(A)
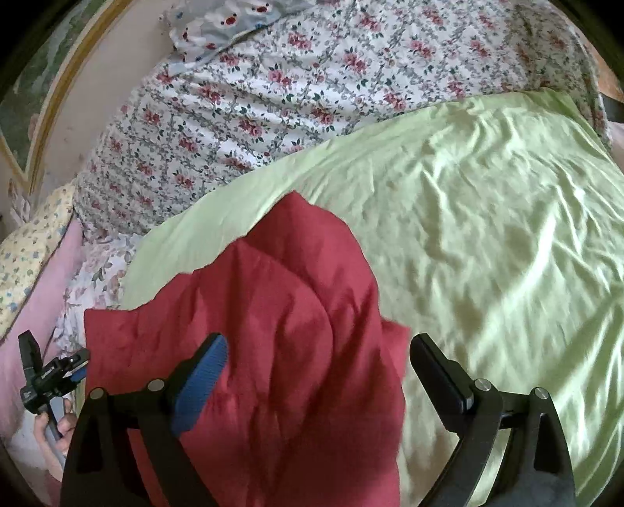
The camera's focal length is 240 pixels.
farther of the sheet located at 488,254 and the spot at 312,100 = spot at 312,100
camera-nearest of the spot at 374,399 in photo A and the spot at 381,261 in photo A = spot at 374,399 in photo A
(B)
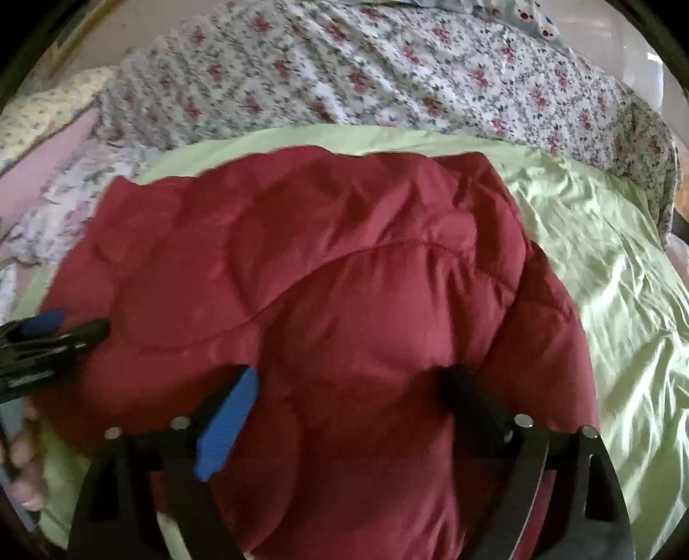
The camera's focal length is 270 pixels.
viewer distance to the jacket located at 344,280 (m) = 0.114
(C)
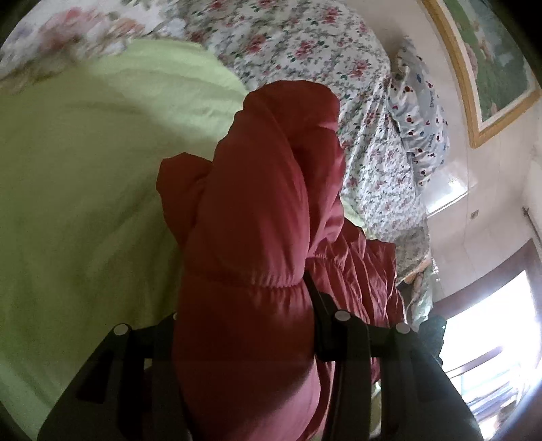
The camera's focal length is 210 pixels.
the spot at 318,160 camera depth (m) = 0.119
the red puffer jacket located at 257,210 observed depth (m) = 0.087
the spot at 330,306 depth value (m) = 0.088
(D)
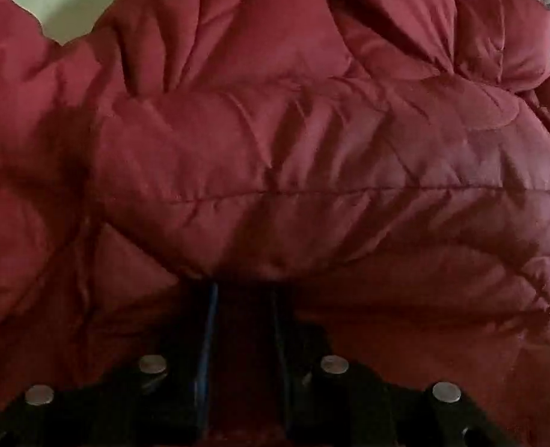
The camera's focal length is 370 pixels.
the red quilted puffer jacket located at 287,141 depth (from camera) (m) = 0.115
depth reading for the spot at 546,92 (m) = 0.229
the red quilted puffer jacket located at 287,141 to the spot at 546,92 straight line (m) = 0.261
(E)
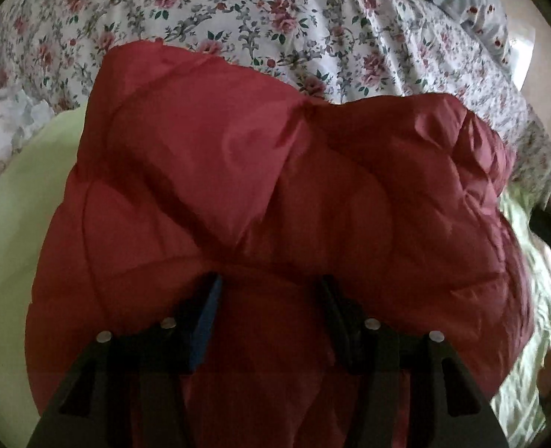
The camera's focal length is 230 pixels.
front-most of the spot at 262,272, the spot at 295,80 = spot at 262,272
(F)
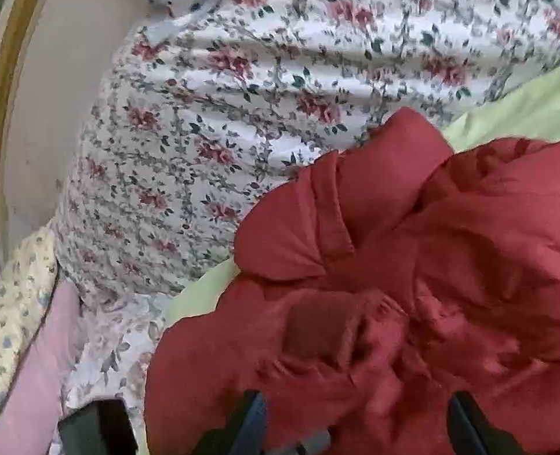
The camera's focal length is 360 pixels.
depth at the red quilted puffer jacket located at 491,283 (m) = 0.159
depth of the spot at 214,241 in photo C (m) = 0.082
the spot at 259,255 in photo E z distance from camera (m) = 0.123
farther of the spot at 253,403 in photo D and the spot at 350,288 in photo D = spot at 350,288 in photo D
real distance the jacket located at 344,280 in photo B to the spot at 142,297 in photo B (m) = 0.112
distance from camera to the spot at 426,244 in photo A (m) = 0.235
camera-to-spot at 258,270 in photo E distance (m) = 0.123
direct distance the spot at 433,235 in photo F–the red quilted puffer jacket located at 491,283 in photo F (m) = 0.045
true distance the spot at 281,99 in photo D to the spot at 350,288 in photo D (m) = 0.067
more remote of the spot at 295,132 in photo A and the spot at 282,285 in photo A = spot at 295,132 in photo A
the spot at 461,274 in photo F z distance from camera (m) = 0.172
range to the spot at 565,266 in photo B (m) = 0.217
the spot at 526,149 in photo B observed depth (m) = 0.390
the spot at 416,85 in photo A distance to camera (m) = 0.338
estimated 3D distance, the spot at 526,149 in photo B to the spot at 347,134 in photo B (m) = 0.365
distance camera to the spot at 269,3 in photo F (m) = 0.342
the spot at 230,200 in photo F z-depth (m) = 0.505
